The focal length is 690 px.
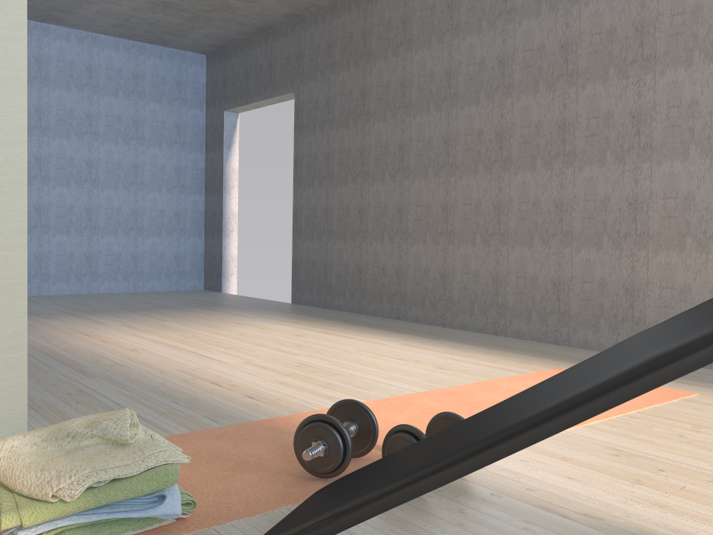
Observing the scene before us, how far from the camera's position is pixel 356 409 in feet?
6.68

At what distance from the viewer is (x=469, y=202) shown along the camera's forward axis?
4.97 m

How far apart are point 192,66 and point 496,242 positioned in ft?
15.9

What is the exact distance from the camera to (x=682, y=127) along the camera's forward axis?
3759 mm

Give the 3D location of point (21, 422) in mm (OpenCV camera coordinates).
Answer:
(-1039, 480, 2153)

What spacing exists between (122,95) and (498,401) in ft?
20.2

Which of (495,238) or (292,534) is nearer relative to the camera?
(292,534)

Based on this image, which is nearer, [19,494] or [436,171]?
[19,494]

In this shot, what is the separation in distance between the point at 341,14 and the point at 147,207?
319cm

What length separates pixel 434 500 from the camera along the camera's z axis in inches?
69.0

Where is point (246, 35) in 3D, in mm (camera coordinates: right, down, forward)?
(-1156, -2449, 7307)

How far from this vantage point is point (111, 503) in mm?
1472

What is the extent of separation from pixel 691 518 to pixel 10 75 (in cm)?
224

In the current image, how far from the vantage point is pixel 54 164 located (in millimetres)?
7154

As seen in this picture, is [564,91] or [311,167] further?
[311,167]

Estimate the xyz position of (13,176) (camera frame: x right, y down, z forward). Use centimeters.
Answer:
(-104, -28, 211)

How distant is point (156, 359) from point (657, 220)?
2.85m

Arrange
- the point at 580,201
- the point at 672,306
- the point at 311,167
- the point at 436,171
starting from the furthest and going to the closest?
the point at 311,167 > the point at 436,171 > the point at 580,201 > the point at 672,306

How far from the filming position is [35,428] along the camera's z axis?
2326 millimetres

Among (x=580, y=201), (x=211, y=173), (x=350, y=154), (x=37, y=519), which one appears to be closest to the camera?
(x=37, y=519)

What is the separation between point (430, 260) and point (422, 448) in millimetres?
4028

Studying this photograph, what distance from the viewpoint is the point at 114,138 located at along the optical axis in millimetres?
7519

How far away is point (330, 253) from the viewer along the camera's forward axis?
20.6 feet
